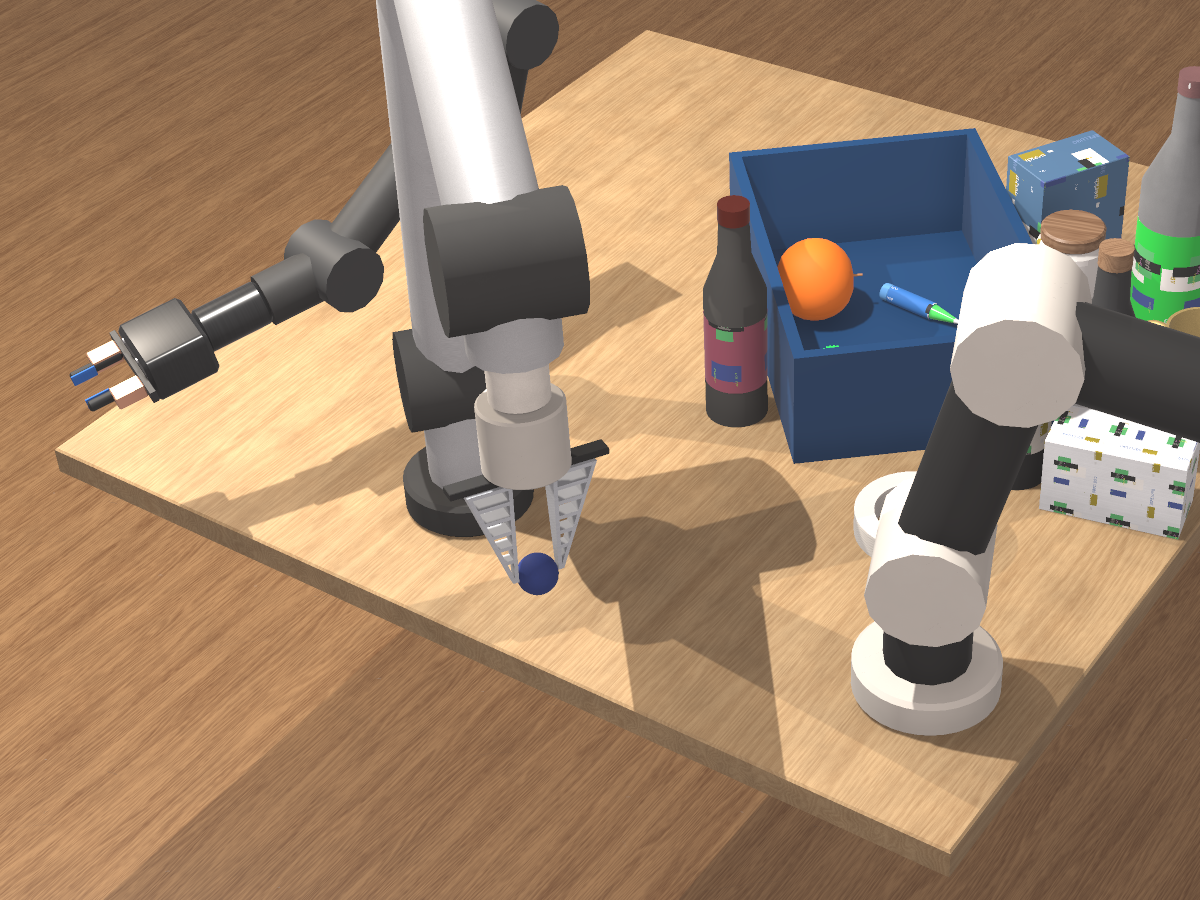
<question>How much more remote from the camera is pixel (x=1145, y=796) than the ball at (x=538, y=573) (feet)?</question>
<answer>3.4 feet</answer>
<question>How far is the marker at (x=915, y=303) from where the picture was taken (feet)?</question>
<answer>7.5 feet</answer>
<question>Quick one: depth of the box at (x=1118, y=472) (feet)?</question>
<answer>6.5 feet</answer>
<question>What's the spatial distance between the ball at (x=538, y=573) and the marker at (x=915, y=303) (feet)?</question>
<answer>2.4 feet</answer>
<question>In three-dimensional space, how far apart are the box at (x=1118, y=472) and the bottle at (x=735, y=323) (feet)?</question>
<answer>1.2 feet</answer>
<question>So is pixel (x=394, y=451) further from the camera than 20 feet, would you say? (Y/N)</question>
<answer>N</answer>
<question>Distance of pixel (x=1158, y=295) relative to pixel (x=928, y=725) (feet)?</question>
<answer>1.9 feet</answer>
